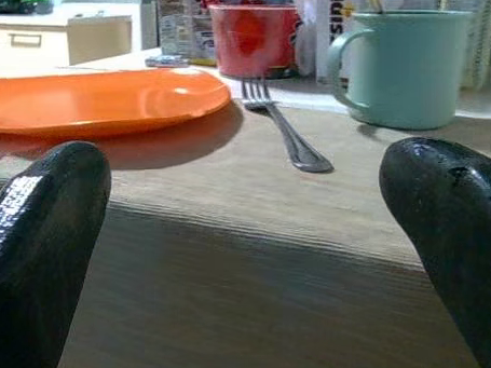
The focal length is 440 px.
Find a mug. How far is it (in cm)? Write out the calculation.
Pixel: (406, 64)
Opposite edges: (328, 70), (462, 70)
Size in the image = 462 − 328 = 134 px
True size ≈ 9.2 cm
Distance = focal length × true size / size in the image = 440 × 9.2 / 134 = 30.2 cm
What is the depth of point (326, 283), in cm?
16.1
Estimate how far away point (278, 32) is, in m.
0.478
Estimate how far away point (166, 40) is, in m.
0.649
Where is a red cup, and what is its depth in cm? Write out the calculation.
Pixel: (253, 35)
Opposite edges: (214, 40), (294, 42)
Size in the image = √((294 − 214)² + (42 − 40)²) = 80 px
True size ≈ 9.5 cm
Distance = focal length × true size / size in the image = 440 × 9.5 / 80 = 52.2 cm
